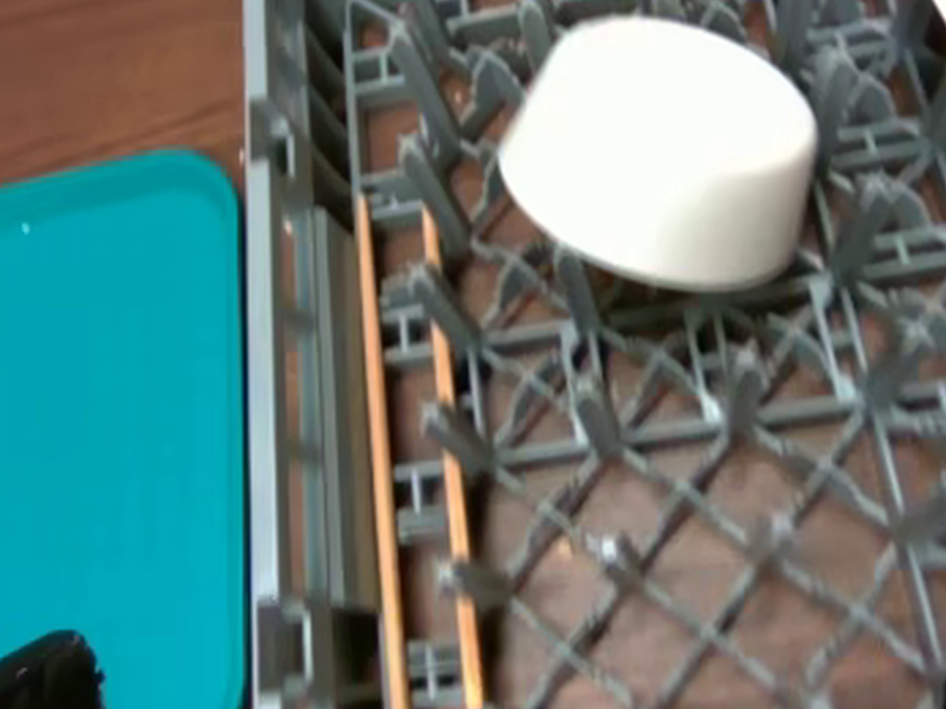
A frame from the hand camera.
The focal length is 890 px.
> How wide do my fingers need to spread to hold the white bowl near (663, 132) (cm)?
about 10.2 centimeters
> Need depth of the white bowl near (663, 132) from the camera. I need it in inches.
about 11.1 inches
